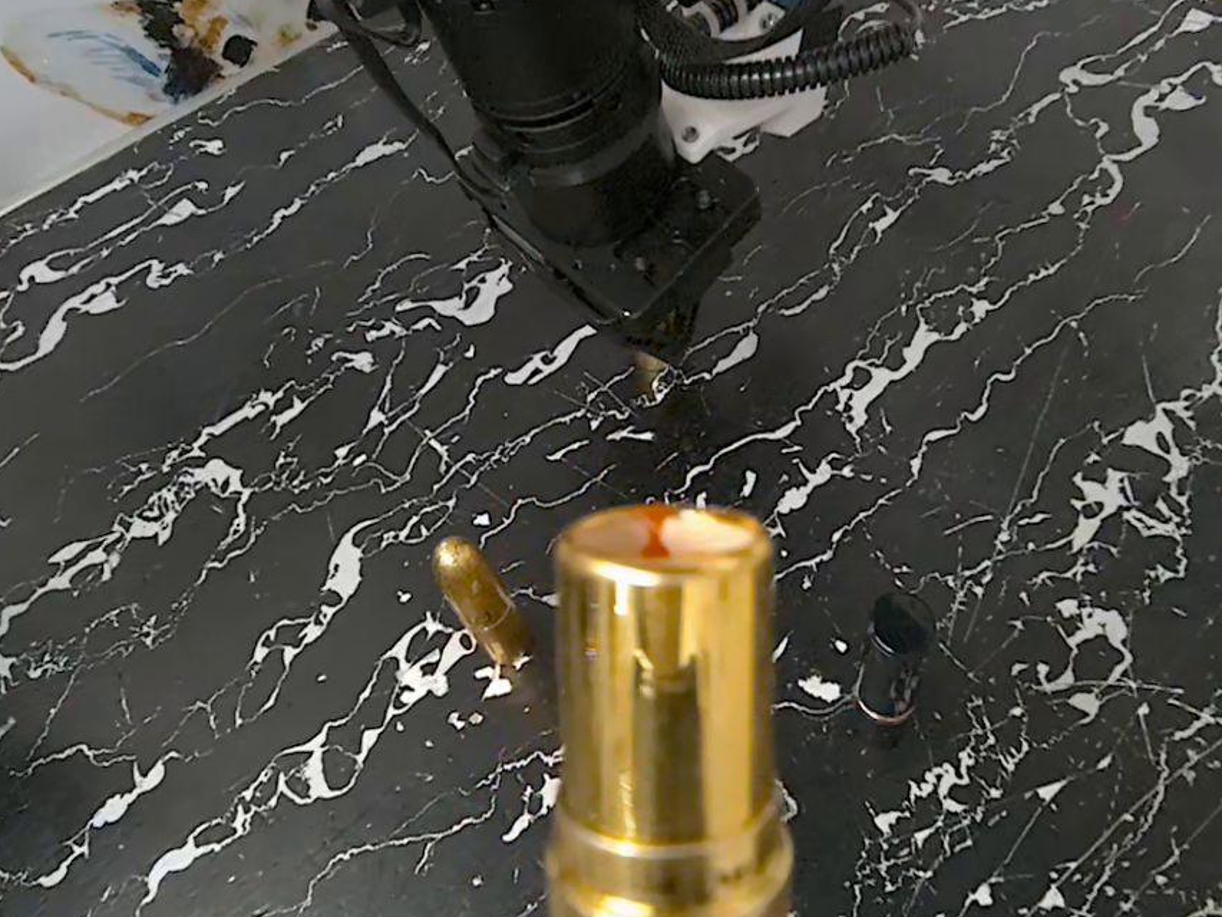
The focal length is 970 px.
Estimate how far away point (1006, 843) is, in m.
0.318
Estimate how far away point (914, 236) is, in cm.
45.6
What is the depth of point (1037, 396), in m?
0.404
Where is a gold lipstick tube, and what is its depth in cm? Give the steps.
Position in the image: (666, 847)
Endpoints: (551, 911), (786, 911)
Size in pixels = 786 − 551 = 235 px
Real size ≈ 1.8 cm
Distance = focal length × real size / size in pixels = 970 × 1.8 / 235 = 7.4 cm
